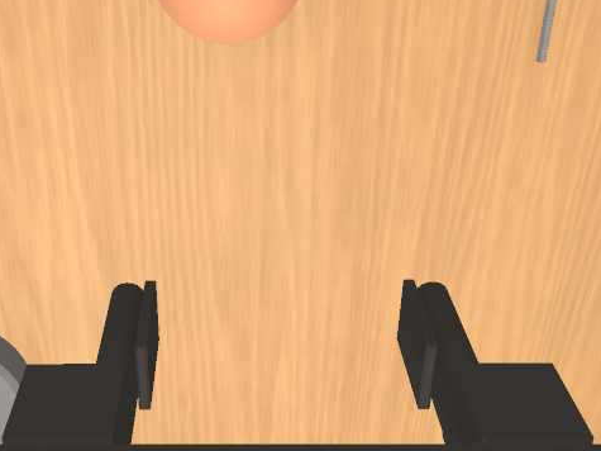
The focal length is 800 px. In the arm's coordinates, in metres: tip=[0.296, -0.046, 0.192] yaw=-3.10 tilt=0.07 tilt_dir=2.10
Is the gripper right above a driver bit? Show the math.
Driver bit: at (548, 18)
Going straight down, the gripper lands at: (237, 15)
Error right in the image ≈ 0.128 m
Error up in the image ≈ -0.003 m
Image right, in the arm's axes = (cos(yaw), sin(yaw)) = (cos(-3.10), sin(-3.10)) = (-0.999, -0.042)
Image up, in the arm's axes = (-sin(yaw), cos(yaw)) = (0.042, -0.999)
Move = error right · image right + error up · image up = 0.128 · (-0.999, -0.042) + (-0.003) · (0.042, -0.999) = (-0.128, -0.002) m
New position = tip + move = (0.296, -0.046) + (-0.128, -0.002) = (0.168, -0.048) m
Length of the move = √((-0.128)² + (-0.002)²) = 0.128 m
Lined up (within 0.02 m)? 0.128 ≥ 0.02, so no
